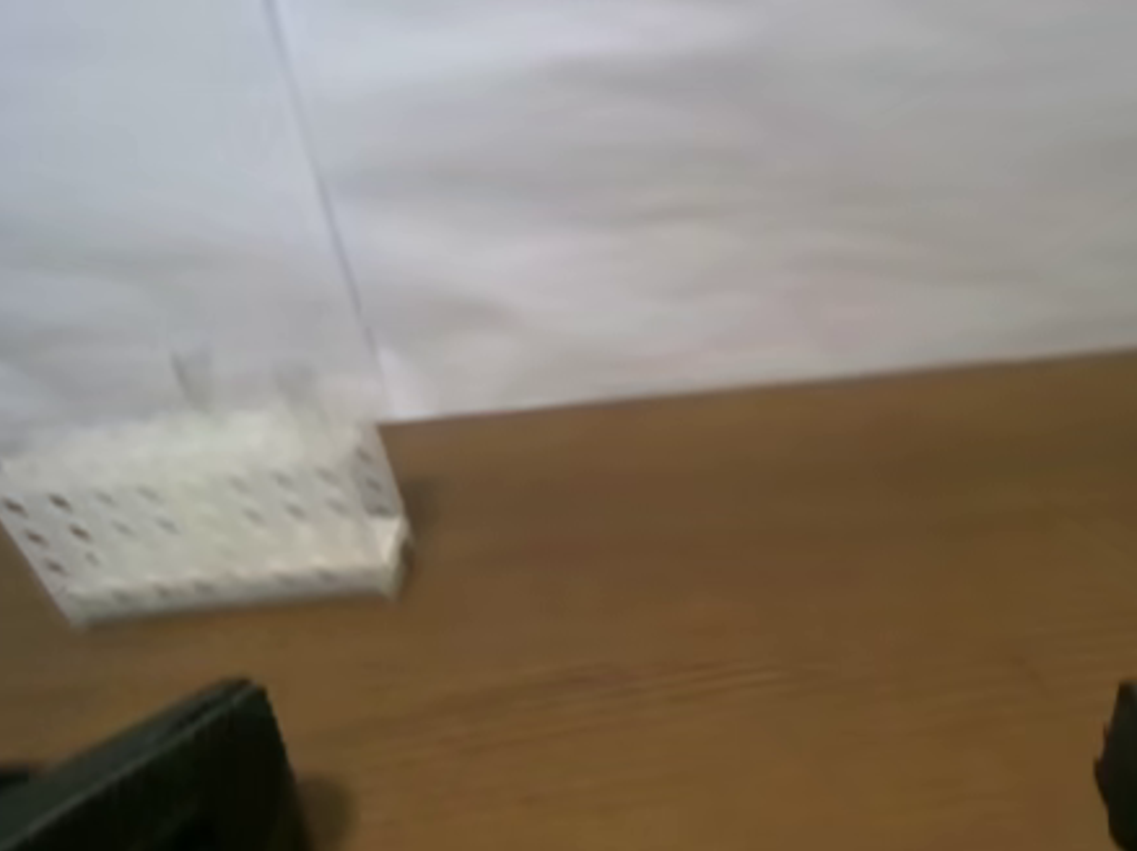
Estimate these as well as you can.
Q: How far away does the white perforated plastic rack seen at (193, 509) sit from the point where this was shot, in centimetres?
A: 41.8 cm
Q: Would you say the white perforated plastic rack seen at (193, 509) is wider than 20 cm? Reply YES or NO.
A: NO
